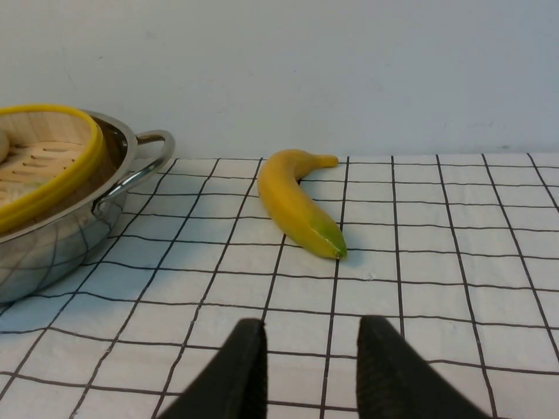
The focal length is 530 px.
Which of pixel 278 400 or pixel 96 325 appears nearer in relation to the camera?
pixel 278 400

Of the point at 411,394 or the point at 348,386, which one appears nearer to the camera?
the point at 411,394

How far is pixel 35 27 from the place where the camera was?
0.54 meters

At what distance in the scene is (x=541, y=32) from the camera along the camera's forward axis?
0.50m

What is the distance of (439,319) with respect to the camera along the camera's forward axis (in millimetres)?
360

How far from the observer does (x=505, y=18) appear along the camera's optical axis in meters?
0.50

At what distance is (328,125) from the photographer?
570mm

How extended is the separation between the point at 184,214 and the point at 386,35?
260 mm

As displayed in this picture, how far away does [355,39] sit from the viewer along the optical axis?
0.52 meters

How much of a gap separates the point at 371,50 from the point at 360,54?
0.036ft

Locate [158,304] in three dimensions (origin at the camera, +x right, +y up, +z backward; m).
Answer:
(-0.089, -0.070, -0.391)

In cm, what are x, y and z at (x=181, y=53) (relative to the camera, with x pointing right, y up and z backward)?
(-10.0, 15.9, -54.5)

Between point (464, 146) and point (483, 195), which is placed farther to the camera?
point (464, 146)

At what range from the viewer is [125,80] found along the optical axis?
56.6 centimetres

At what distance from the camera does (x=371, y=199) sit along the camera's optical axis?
1.650 ft

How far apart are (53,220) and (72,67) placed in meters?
0.26

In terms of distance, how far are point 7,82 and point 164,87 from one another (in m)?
0.17
